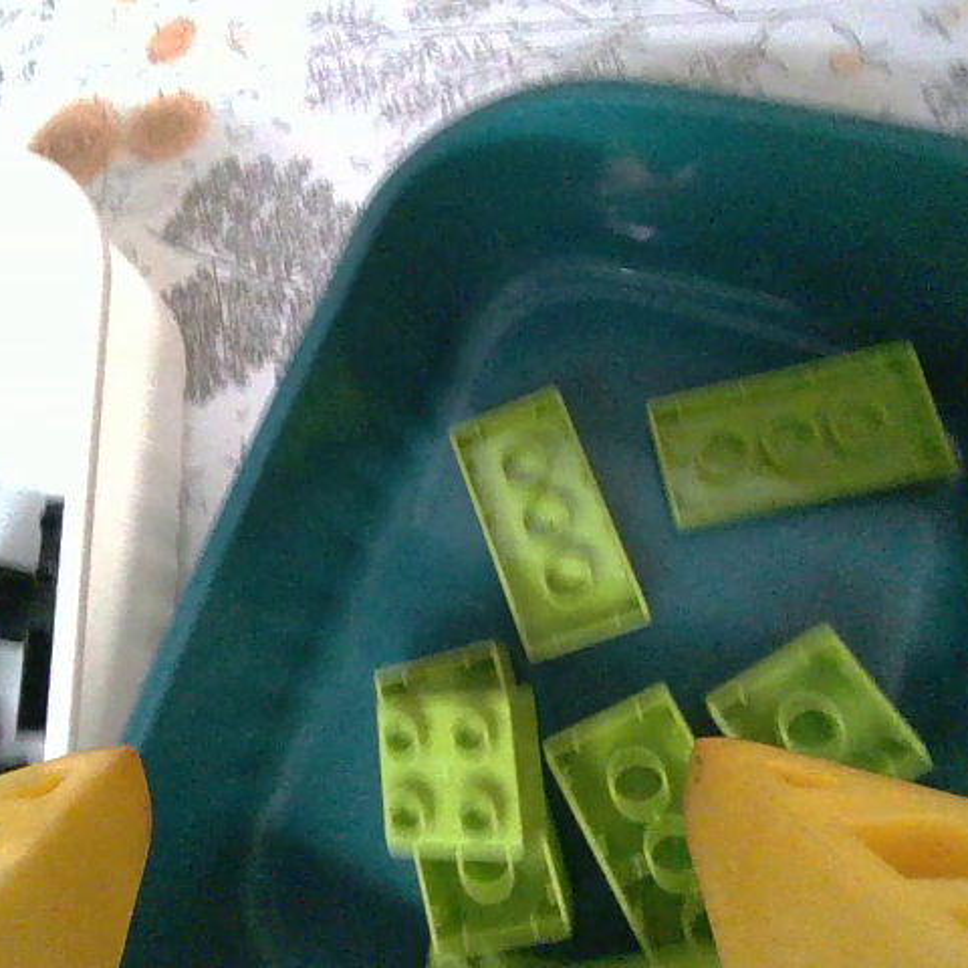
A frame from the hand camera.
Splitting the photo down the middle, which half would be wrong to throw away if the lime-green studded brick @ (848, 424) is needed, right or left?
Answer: Right
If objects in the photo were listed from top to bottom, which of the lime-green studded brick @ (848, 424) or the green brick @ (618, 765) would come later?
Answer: The green brick
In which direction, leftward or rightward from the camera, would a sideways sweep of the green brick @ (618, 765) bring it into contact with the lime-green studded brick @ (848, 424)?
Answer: Rightward
